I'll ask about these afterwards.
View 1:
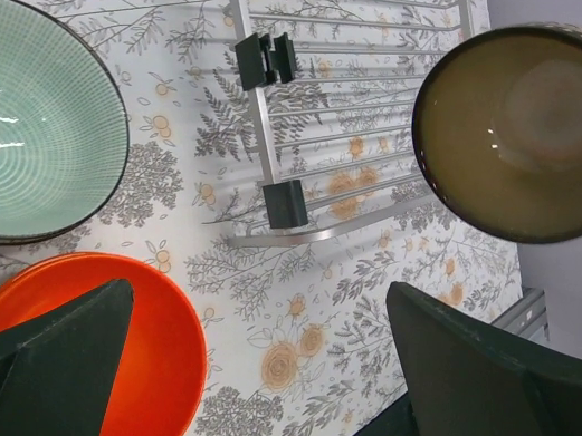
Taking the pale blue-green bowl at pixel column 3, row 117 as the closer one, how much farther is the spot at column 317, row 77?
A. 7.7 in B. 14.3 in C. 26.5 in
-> A
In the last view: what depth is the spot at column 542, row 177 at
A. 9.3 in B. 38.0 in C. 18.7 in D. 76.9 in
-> A
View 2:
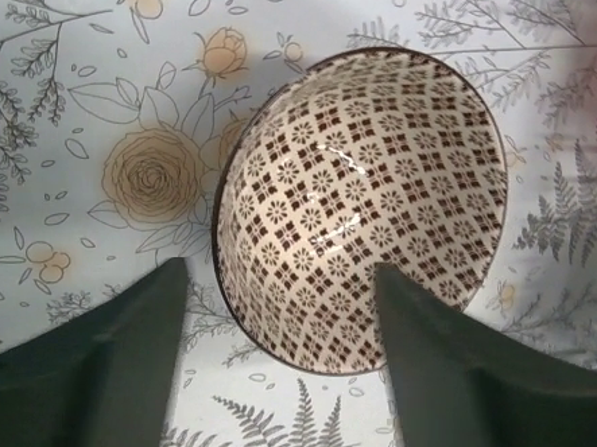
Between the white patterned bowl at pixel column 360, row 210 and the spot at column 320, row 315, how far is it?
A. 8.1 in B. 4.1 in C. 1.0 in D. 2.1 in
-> D
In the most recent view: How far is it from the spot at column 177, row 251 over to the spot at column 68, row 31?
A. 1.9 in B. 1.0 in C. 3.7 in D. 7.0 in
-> C
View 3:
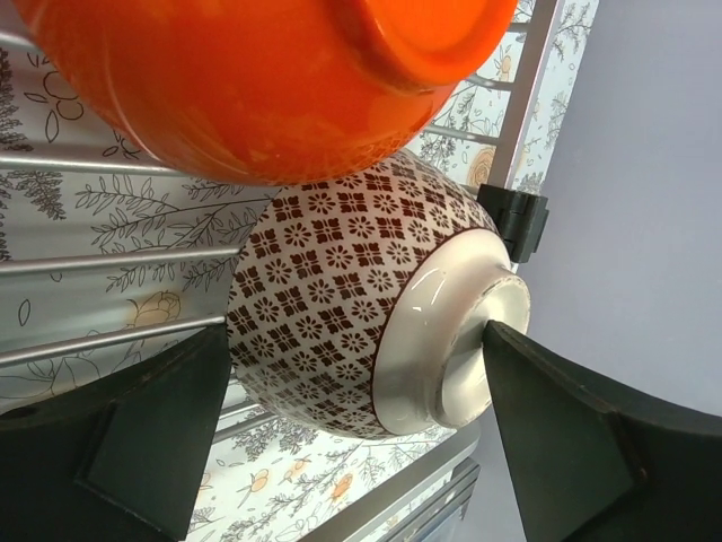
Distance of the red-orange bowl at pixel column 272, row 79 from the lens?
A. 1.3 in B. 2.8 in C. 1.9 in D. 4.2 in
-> B
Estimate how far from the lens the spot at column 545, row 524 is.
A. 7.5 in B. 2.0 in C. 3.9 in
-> C
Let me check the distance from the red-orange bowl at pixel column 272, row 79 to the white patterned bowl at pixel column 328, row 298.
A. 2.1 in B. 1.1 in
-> A
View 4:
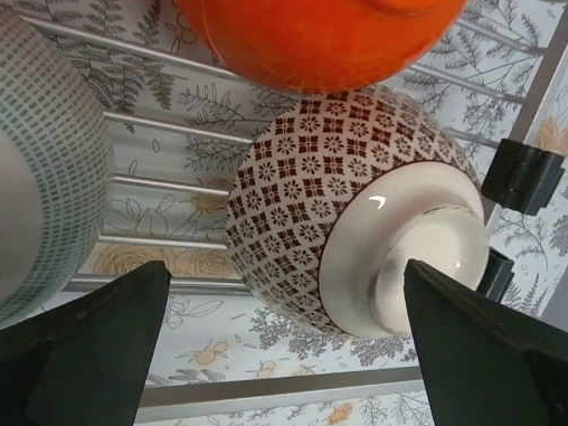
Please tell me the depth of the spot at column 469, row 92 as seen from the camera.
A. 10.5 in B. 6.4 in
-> A
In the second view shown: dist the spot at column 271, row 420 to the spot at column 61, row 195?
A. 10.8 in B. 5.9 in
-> B
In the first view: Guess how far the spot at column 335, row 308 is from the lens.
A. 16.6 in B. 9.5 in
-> A
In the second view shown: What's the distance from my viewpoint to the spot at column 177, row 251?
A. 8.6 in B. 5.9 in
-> A
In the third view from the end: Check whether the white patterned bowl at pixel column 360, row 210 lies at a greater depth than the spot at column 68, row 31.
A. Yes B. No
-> A
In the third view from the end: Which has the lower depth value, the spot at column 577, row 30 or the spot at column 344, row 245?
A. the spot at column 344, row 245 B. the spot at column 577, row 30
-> A
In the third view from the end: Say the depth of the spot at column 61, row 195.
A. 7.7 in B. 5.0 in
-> A
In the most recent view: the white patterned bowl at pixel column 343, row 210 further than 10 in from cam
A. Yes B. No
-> B
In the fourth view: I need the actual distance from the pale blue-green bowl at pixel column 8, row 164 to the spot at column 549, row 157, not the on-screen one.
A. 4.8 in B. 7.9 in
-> B
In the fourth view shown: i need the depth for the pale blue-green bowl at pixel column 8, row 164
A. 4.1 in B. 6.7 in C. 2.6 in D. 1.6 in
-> A
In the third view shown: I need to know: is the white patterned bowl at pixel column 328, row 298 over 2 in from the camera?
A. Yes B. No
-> A
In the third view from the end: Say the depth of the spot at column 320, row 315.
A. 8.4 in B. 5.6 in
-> A
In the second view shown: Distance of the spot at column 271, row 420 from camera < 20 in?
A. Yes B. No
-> A
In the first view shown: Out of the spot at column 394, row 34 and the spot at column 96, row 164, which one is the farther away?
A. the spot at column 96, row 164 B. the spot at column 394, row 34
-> B
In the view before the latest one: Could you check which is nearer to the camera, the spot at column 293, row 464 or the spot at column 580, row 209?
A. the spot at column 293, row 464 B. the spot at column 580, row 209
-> A
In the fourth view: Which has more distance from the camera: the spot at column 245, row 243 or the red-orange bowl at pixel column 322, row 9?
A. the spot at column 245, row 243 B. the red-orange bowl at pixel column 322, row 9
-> A
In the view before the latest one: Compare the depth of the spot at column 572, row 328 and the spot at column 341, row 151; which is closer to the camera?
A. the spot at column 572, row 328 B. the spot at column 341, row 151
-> B
